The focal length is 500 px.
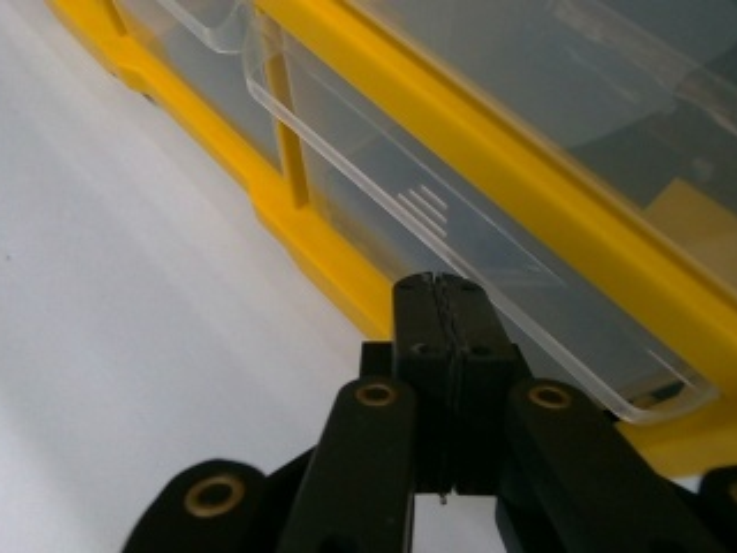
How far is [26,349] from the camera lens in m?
0.19

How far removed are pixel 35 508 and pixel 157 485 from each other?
0.04 m

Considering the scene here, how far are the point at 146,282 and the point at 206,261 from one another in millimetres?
24

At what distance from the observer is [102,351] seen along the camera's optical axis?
18.7cm

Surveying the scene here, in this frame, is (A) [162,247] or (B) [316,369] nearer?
(B) [316,369]

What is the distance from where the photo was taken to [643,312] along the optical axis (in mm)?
77

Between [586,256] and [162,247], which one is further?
[162,247]

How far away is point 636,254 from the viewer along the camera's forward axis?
73 mm

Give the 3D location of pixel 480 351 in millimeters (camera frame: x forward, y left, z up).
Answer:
(79, -18, -12)

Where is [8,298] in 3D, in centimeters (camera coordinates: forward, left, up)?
(19.6, 13.9, -0.8)

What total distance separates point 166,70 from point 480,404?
20.5 centimetres

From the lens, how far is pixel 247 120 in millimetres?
192

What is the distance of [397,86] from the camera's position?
0.291ft

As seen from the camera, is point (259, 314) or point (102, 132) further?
point (102, 132)

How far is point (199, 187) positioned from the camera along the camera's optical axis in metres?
0.22

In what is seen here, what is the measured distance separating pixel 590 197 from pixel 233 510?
0.07 m

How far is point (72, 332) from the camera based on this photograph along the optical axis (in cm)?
19.0
